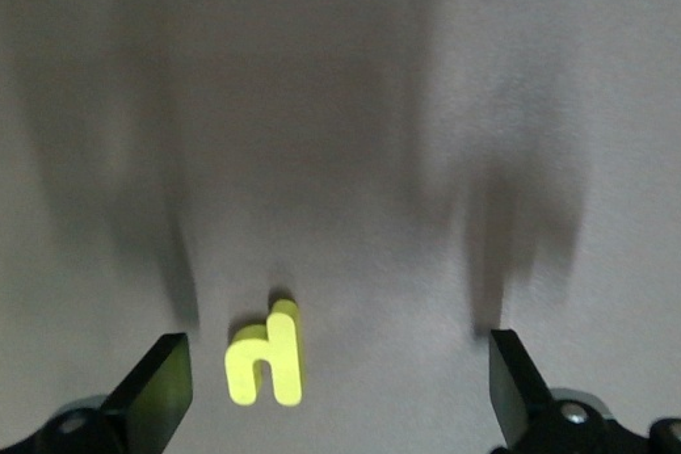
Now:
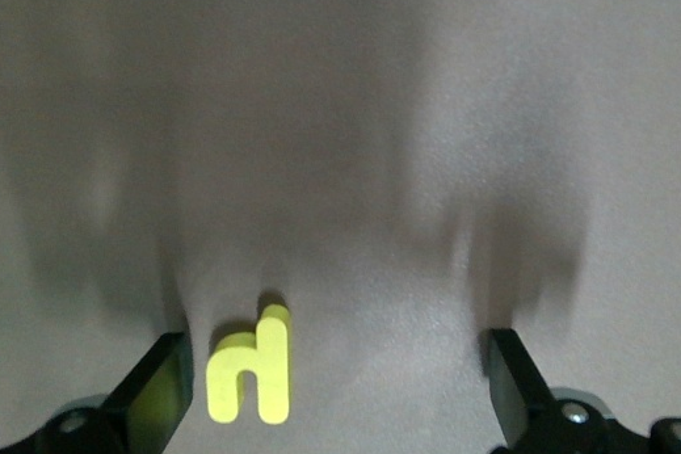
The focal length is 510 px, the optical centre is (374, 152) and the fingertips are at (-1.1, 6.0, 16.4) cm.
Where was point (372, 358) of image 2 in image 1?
[376, 346]
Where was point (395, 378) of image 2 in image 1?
[399, 363]
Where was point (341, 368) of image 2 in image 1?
[349, 354]
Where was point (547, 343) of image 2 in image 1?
[542, 329]
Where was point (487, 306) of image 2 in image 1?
[483, 291]
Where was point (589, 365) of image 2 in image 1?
[583, 349]
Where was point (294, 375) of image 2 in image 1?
[305, 362]
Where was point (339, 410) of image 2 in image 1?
[348, 391]
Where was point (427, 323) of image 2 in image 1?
[426, 313]
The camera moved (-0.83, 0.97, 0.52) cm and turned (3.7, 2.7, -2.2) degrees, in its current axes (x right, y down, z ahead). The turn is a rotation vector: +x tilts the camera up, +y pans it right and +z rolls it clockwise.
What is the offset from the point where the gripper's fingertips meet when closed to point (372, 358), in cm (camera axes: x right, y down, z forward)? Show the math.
In image 1: (376, 346)
Lens distortion: small
With the camera's turn undone = (376, 346) rotated by (-3.7, -2.7, 2.2) degrees = (343, 384)
Disparity in x = 343 - 372 = -29 px
Pixels from centre = 343 - 374 = -31 px
Depth = (focal length × move right - pixels from centre × move ahead) / disparity = (510 × (-0.83) - (-31) × 0.52) / (-29) = (-423.3 - (-16.12)) / (-29) = -407.18 / (-29) = 14.0 cm
Right of the camera = (x - centre x) × depth / focal length = (372 - 374) × 14.0 / 510 = -0.1 cm
Down from the camera = (y - centre y) × depth / focal length = (358 - 152) × 14.0 / 510 = 5.7 cm
Offset = (right, down, depth) - fingertips = (-0.1, 5.7, 14.0) - (-1.1, 6.0, 16.4) = (1.0, -0.3, -2.4) cm
Would the fingertips close on that exact spot? yes
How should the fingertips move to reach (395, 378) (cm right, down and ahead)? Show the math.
In image 1: (399, 363)
Lens distortion: small
With the camera's turn undone = (399, 363) rotated by (-3.7, -2.7, 2.2) degrees = (366, 403)
Disparity in x = 366 - 395 = -29 px
Pixels from centre = 366 - 374 = -8 px
Depth = (focal length × move right - pixels from centre × move ahead) / disparity = (510 × (-0.83) - (-8) × 0.52) / (-29) = (-423.3 - (-4.16)) / (-29) = -419.14 / (-29) = 14.5 cm
Right of the camera = (x - centre x) × depth / focal length = (395 - 374) × 14.5 / 510 = 0.6 cm
Down from the camera = (y - centre y) × depth / focal length = (378 - 152) × 14.5 / 510 = 6.4 cm
Offset = (right, down, depth) - fingertips = (0.6, 6.4, 14.5) - (-1.1, 6.0, 16.4) = (1.7, 0.4, -1.9) cm
Would the fingertips close on that exact spot? yes
